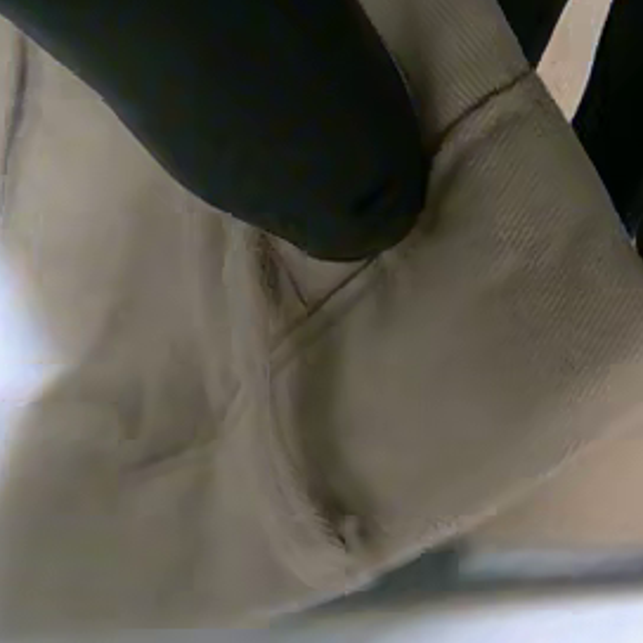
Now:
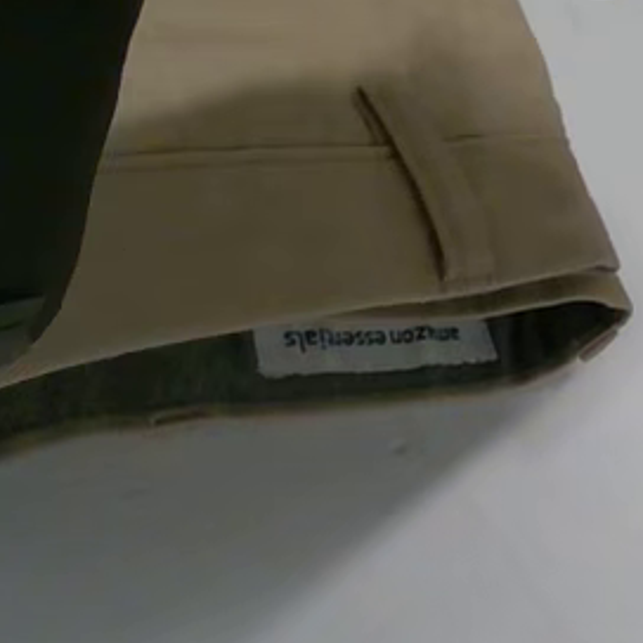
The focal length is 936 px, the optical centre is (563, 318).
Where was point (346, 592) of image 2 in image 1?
out of view
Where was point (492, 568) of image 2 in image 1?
out of view
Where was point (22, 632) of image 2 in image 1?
out of view
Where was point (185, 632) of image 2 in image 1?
out of view
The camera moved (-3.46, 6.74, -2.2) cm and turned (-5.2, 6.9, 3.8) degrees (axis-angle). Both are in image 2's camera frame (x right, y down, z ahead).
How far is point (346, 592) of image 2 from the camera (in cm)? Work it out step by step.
Match in image 1: out of view, so can't triangulate
Depth ≈ 20.1 cm
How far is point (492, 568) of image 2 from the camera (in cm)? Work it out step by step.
Match in image 1: out of view, so can't triangulate
Depth ≈ 22.9 cm
